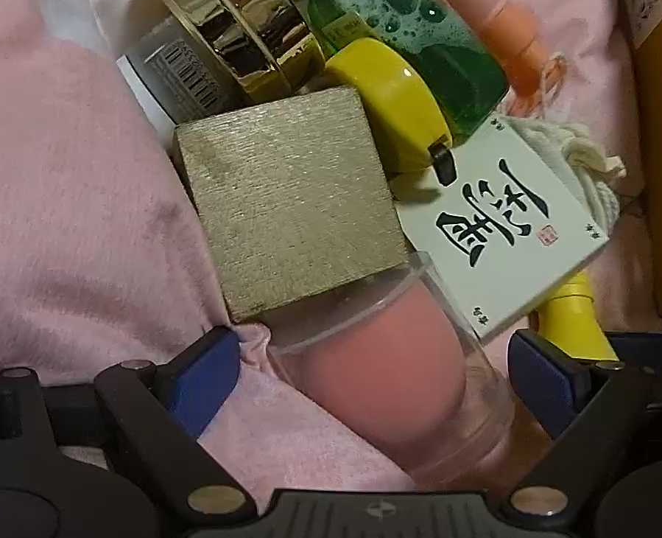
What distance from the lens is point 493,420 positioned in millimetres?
169

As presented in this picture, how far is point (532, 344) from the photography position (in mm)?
128

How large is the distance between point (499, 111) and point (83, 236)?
169 mm

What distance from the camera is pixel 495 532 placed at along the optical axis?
0.057m

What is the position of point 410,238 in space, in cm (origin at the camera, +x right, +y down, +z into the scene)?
(2.7, -1.0, 18.9)

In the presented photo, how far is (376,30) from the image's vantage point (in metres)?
0.172

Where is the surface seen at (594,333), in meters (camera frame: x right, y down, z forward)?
(0.098, 0.026, 0.189)

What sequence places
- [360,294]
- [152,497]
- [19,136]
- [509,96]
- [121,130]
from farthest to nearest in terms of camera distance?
[509,96]
[360,294]
[121,130]
[19,136]
[152,497]

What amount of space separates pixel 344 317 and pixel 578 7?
18.6cm

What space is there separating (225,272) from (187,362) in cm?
3.8

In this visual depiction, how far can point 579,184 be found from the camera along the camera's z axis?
184 mm

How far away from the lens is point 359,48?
0.172m

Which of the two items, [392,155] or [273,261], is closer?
[273,261]

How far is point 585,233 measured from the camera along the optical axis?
174 millimetres

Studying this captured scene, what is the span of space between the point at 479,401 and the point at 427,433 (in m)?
0.023

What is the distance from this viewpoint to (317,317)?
16.4cm

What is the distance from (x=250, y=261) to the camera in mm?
152

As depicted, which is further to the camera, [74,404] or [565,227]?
[565,227]

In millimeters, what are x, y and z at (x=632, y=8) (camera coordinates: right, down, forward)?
(156, -133, 230)

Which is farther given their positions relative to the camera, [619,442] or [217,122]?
[217,122]

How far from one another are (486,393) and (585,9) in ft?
0.601

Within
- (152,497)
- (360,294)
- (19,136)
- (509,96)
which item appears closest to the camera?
(152,497)

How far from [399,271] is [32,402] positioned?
11.6 centimetres
